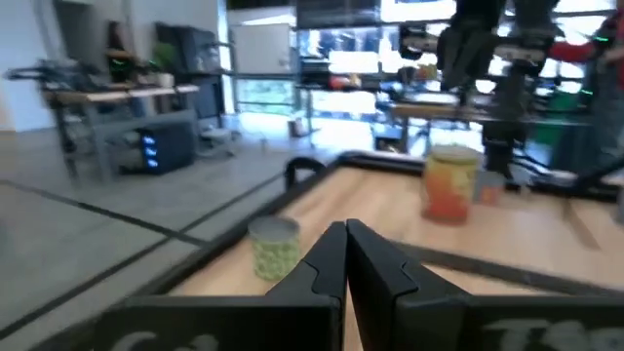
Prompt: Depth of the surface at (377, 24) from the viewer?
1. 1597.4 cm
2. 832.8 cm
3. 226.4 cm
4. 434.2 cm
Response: 4. 434.2 cm

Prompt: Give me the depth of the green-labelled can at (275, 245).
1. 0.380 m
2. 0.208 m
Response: 1. 0.380 m

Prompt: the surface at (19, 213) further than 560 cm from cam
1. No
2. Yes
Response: 1. No

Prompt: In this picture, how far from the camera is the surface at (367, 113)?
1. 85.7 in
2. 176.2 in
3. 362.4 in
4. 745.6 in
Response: 2. 176.2 in

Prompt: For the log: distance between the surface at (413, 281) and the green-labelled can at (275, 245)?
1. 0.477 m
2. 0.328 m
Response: 2. 0.328 m

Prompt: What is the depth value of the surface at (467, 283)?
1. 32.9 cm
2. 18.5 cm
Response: 1. 32.9 cm

